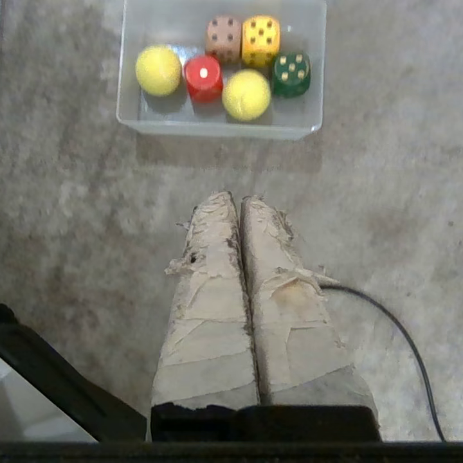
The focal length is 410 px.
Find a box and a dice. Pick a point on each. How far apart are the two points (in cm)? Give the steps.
Box: at (221, 129), depth ~ 55.6 cm
Dice: at (260, 40), depth ~ 55.8 cm
Offset in the image plane ~ 13.4 cm
Depth offset = 55.8 - 55.6 = 0.2 cm
Distance = sqrt(offset in the image plane**2 + depth offset**2) = sqrt(13.4**2 + 0.2**2) = 13.4 cm
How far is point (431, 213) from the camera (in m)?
0.59
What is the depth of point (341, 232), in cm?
59.1
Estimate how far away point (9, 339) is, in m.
0.38
